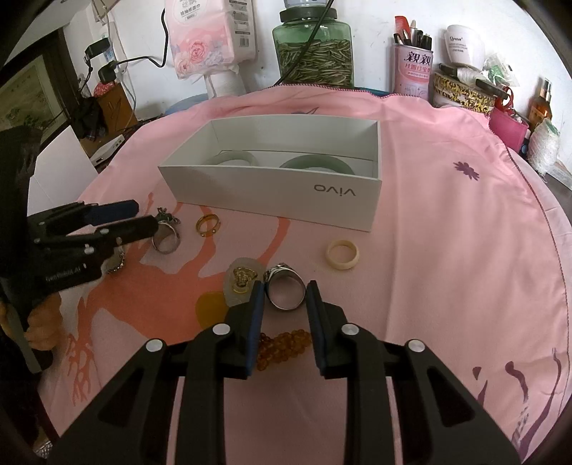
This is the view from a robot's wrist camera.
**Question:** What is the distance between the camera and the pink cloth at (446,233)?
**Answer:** Approximately 13.6 centimeters

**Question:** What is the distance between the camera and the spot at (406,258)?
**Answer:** Approximately 13.1 centimeters

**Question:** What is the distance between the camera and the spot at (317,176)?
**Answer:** Approximately 12.9 centimeters

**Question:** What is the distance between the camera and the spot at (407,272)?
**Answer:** Approximately 12.5 centimeters

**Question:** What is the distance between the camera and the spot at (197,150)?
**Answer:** Approximately 21.6 centimeters

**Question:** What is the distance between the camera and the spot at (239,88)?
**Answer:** Approximately 32.6 centimeters

